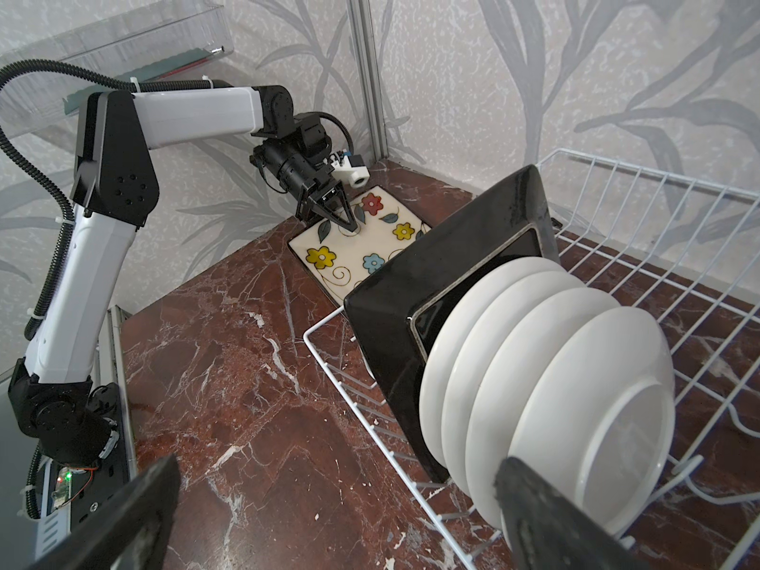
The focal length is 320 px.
The gripper should back off from the square black-backed plate @ (400, 305); which way should it move sideways?
Left
Does a forward move of 30 centimeters take the gripper's fingertips past the outermost round plate @ (520, 268)?
Yes
Keeping the camera still, which direction would the outermost round plate @ (520, 268) have to move to be centred left-to-right in the image? Answer left or right.
Left
